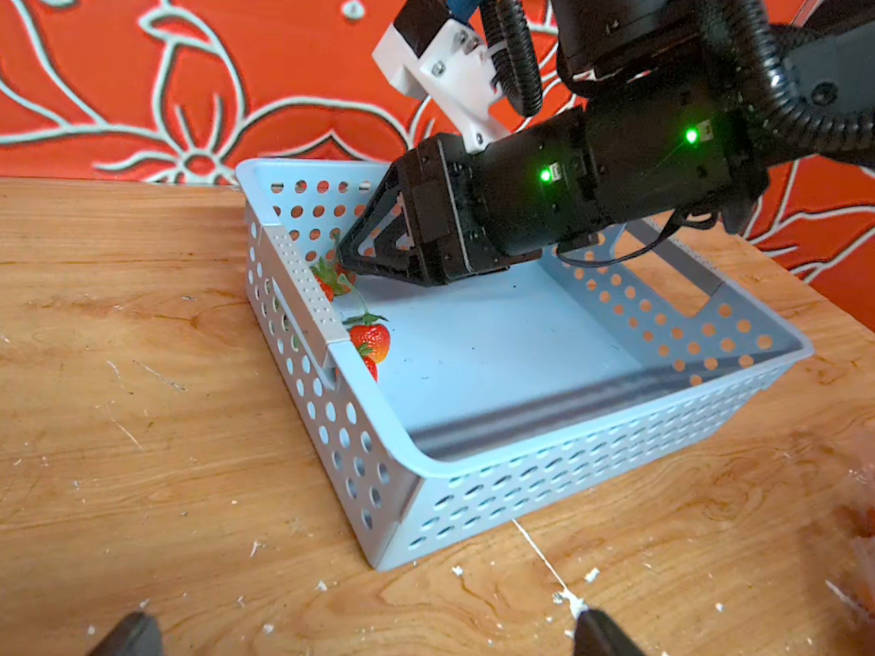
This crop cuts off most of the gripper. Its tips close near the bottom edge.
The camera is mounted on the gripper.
| the blue basket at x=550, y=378 left or right of hand | Right |
| distance from camera to the blue basket | 35.5 centimeters |
